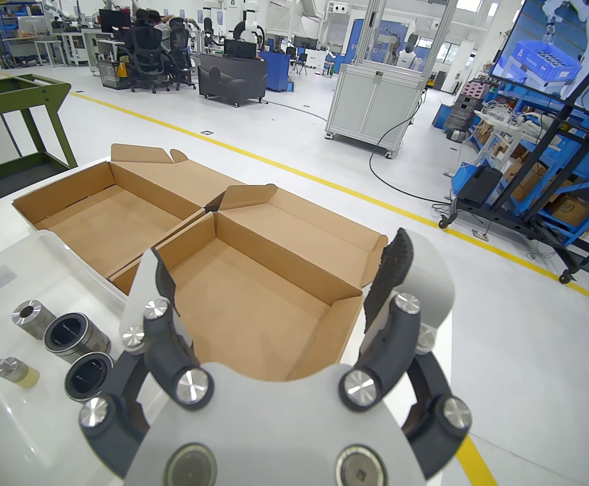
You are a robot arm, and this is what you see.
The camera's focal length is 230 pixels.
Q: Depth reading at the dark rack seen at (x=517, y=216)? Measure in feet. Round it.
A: 6
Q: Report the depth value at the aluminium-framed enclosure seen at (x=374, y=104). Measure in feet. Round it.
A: 8
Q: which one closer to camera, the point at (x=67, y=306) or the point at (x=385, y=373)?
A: point at (x=385, y=373)
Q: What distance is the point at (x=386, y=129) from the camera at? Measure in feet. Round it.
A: 9
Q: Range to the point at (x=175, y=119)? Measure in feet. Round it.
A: 9
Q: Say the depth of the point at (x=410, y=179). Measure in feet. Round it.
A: 8
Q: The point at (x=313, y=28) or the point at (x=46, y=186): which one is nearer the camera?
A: point at (x=46, y=186)
